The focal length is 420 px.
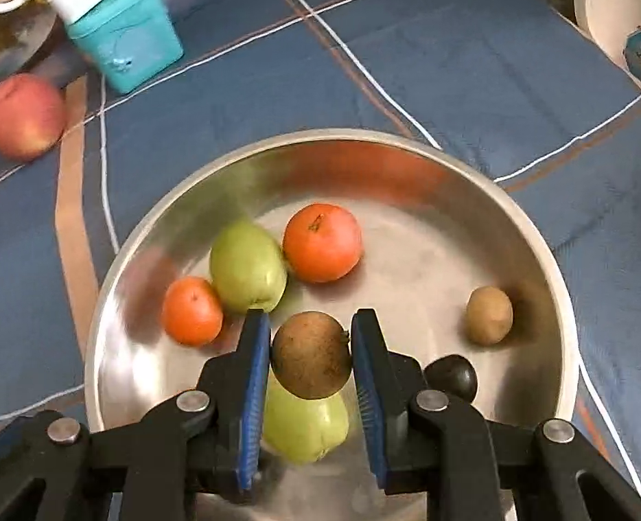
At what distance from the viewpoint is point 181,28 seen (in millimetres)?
344

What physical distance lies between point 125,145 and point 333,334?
0.800ft

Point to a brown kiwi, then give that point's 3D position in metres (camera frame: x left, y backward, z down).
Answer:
(311, 355), at (0.002, -0.119, 0.027)

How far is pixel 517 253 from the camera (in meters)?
0.183

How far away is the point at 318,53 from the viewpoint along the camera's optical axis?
29.3 centimetres

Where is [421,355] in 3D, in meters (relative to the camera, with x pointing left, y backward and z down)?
(-0.049, -0.201, 0.047)

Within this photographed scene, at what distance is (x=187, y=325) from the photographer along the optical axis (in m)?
0.199

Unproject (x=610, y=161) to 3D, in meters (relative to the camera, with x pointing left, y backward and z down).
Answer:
(-0.185, -0.217, -0.057)

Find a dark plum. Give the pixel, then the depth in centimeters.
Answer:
[453,377], 17.3 centimeters

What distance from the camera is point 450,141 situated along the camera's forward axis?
9.54 inches

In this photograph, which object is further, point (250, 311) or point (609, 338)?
point (609, 338)

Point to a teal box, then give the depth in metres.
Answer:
(126, 34), 0.273 metres

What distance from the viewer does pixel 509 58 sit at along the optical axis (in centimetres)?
26.1

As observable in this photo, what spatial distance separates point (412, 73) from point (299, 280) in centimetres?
16.5

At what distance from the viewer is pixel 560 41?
0.858 ft

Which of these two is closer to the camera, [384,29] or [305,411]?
[305,411]

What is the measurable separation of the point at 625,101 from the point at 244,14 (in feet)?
1.085

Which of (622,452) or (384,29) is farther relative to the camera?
(384,29)

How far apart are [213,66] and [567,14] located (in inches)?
14.13

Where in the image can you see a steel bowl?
(514, 209)

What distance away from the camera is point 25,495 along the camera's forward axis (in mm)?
53
